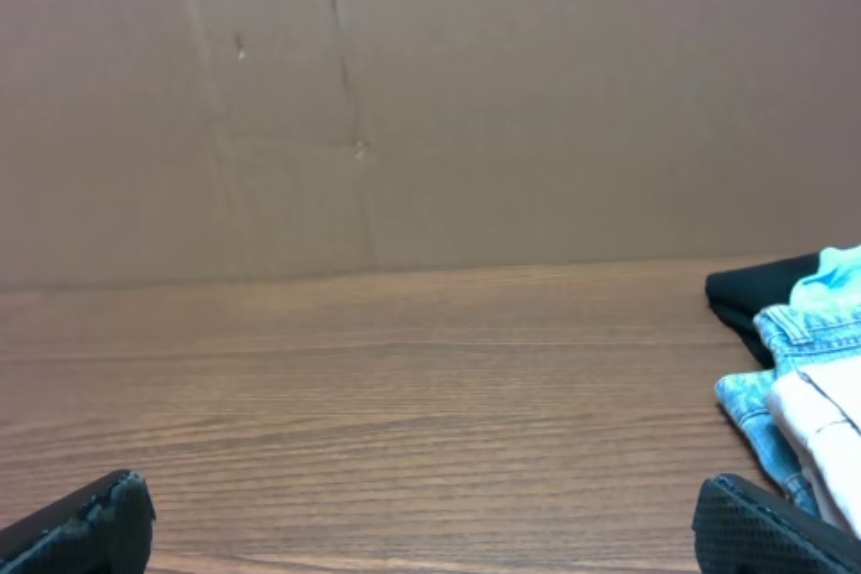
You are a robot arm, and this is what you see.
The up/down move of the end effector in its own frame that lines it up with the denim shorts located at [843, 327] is 10.2 centimeters down.
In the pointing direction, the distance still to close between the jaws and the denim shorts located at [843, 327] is 25.3 centimeters.
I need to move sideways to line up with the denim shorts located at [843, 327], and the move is 26.6 centimeters to the right.
